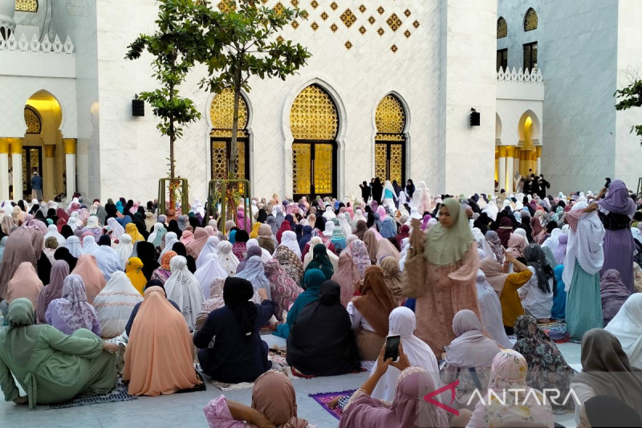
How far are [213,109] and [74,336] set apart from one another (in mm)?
10829

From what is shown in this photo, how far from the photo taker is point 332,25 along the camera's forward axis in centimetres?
1559

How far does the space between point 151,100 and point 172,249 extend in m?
5.12

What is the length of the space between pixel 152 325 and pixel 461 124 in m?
13.3

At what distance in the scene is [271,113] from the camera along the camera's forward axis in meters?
15.1

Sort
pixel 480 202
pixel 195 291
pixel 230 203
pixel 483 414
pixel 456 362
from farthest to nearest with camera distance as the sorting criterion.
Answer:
pixel 480 202
pixel 230 203
pixel 195 291
pixel 456 362
pixel 483 414

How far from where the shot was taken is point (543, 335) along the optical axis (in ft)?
13.2

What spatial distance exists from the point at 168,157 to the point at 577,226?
384 inches

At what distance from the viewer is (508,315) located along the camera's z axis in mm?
5750

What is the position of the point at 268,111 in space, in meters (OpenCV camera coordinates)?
(-1.06, -2.05, 15.05)

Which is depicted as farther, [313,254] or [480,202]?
[480,202]

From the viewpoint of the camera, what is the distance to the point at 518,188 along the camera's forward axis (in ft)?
61.8

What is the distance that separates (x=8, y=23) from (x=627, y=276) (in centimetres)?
1429

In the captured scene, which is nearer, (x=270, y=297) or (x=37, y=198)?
(x=270, y=297)

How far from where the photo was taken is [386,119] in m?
16.4

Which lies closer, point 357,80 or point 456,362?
point 456,362

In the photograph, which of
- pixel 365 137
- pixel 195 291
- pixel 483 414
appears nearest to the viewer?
pixel 483 414

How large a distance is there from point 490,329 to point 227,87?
5.68 m

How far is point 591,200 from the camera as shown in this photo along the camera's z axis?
5875 millimetres

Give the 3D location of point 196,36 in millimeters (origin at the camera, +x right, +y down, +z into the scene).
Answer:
(-1424, -2037, 8609)

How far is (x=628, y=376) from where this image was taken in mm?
2545

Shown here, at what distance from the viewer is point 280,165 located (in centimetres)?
1522

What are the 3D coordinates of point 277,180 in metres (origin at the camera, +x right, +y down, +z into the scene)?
(-0.88, -0.69, 15.22)
